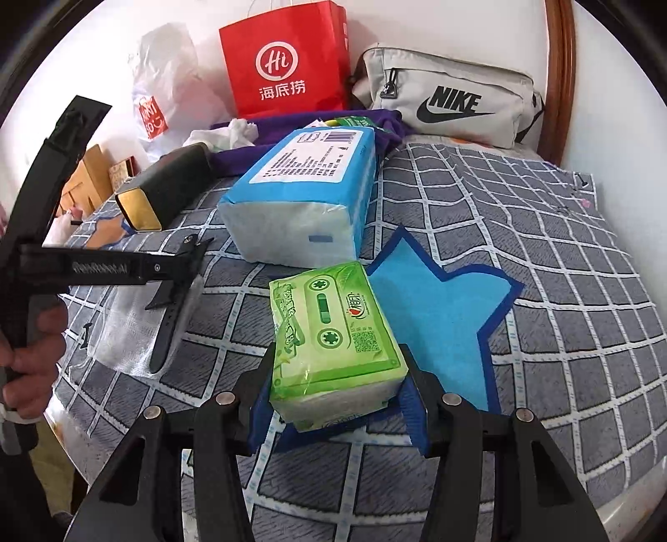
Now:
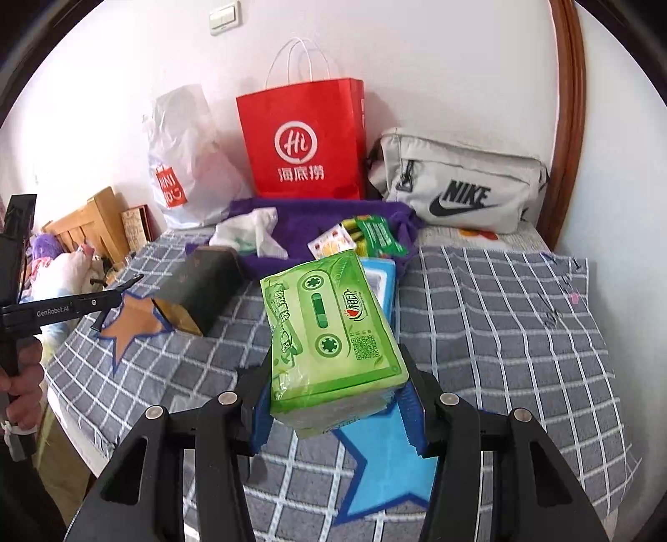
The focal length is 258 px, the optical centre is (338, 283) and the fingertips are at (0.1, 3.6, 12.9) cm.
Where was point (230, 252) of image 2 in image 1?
[202, 148]
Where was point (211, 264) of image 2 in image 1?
[180, 157]
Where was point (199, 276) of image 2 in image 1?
[165, 165]
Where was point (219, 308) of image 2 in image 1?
[185, 203]
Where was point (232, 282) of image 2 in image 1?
[201, 175]
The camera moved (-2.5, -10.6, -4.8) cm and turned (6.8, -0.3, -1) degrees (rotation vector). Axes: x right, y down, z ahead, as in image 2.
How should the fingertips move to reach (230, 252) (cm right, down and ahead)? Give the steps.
Match in image 1: (202, 148)
Lens distortion: too large to triangulate
Depth ≈ 33.7 cm
Right of the camera ≈ -15.2 cm
Down from the camera ≈ -4.3 cm
Offset = (right, down, depth) - fingertips = (-15.2, -4.3, 33.7) - (0.1, 3.6, 12.9) = (-15.3, -7.9, 20.8) cm
Between the fingers? no
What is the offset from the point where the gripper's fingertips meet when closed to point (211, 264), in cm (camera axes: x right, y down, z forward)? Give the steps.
Match in image 1: (180, 157)
Lens distortion: too large to triangulate
Depth ≈ 31.1 cm
Right of the camera ≈ -16.9 cm
Down from the camera ≈ -2.5 cm
Offset = (right, down, depth) - fingertips = (-16.9, -2.5, 31.1) - (0.1, 3.6, 12.9) = (-17.0, -6.1, 18.2) cm
Between the fingers? no
